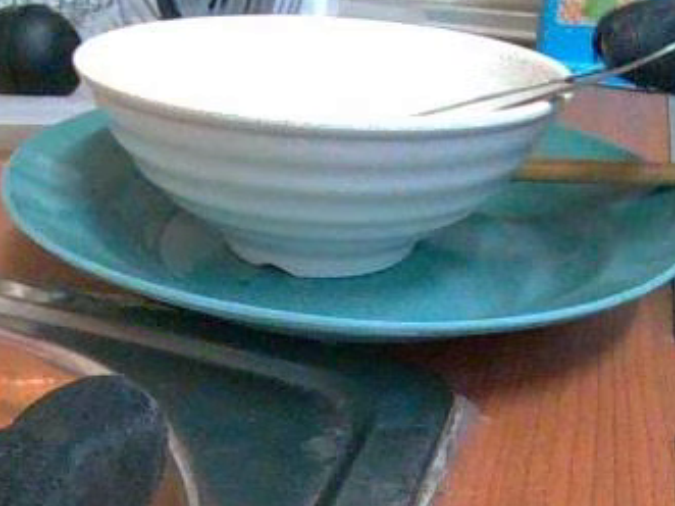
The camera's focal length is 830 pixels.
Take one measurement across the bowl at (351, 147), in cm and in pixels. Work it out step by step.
Real size ≈ 12.0 cm
Endpoints: (118, 140), (526, 153)
Size in pixels = √((526 − 118)² + (153 − 140)²) = 408 px
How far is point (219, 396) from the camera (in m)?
0.223
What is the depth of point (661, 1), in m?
0.227
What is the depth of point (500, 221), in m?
0.323
